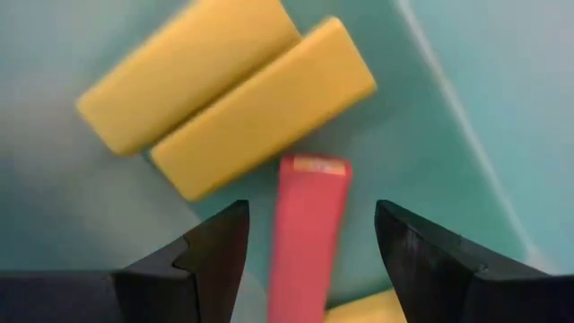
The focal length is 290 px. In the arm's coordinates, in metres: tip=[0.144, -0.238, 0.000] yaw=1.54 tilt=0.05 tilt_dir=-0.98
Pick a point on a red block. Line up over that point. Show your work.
Red block: at (309, 242)
Where the gripper would land: (316, 214)
Offset right in the image ≈ -0.002 m
Offset up in the image ≈ -0.009 m
Image right, in the arm's axes = (cos(yaw), sin(yaw)) = (cos(1.54), sin(1.54)) = (0.031, 1.000)
Image up, in the arm's axes = (-sin(yaw), cos(yaw)) = (-1.000, 0.031)
Move = offset right * image right + offset up * image up = -0.002 * (0.031, 1.000) + (-0.009) * (-1.000, 0.031) = (0.009, -0.002) m
New position = tip + move = (0.144, -0.238) + (0.009, -0.002) = (0.153, -0.240) m
Distance to move = sqrt(0.009^2 + (-0.002)^2) = 0.009 m
Lined up already (within 0.02 m)? 0.009 < 0.02, so yes
